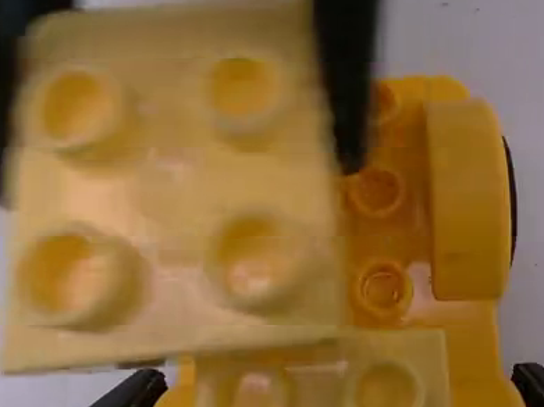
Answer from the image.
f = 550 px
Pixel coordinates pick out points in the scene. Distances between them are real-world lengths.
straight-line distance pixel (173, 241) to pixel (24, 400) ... 3.3 inches
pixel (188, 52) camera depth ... 2.3 inches
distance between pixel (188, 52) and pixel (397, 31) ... 3.6 inches
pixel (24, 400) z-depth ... 4.6 inches
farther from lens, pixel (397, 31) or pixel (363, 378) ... Pixel (397, 31)
